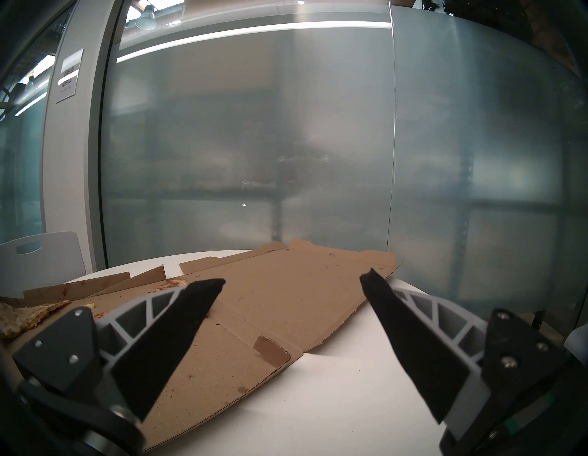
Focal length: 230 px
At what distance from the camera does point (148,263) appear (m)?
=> Roughly 0.643 metres.
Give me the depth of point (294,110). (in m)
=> I'd say 0.830 metres.
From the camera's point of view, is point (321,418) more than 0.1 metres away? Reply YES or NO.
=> YES
